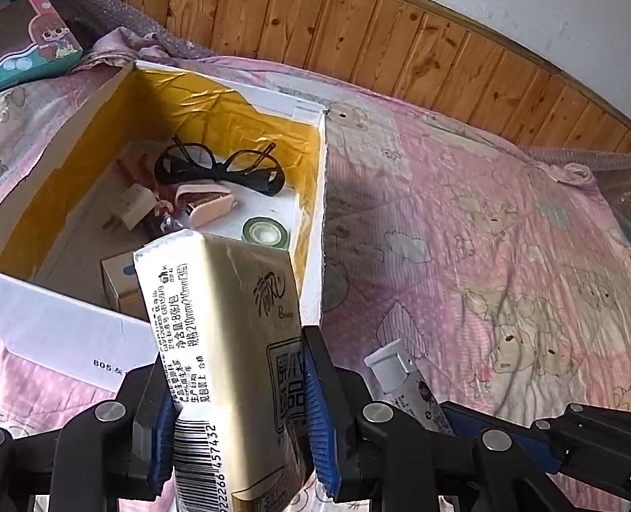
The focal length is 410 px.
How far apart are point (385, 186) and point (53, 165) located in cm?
43.2

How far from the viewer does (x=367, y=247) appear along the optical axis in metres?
0.47

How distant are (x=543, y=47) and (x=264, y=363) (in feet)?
2.88

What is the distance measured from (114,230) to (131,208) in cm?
3.0

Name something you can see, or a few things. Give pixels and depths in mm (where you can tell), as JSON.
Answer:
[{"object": "wood-panelled wall", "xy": [376, 29], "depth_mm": 653}, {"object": "white cardboard box", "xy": [60, 325], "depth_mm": 206}, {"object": "green tape roll", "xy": [267, 234]}, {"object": "beige tissue pack", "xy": [231, 344], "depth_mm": 82}, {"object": "white charger", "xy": [132, 206], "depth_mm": 364}]

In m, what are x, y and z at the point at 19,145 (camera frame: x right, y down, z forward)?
(-0.365, -0.137, 0.391)

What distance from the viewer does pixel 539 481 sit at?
6.1 cm

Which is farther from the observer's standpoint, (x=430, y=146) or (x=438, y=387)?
(x=430, y=146)

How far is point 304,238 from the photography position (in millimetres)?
368

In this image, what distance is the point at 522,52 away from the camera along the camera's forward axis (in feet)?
2.20

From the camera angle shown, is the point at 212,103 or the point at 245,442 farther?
the point at 212,103

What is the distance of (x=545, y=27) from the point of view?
2.062 ft

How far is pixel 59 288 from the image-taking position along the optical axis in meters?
0.31

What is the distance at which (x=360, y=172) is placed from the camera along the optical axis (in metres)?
0.57

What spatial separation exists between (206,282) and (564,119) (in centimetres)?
98.0

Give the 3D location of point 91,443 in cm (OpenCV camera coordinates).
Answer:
(-4.2, 3.8, 6.5)

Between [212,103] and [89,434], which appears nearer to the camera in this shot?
[89,434]

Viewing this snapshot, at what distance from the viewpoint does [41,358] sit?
250 mm
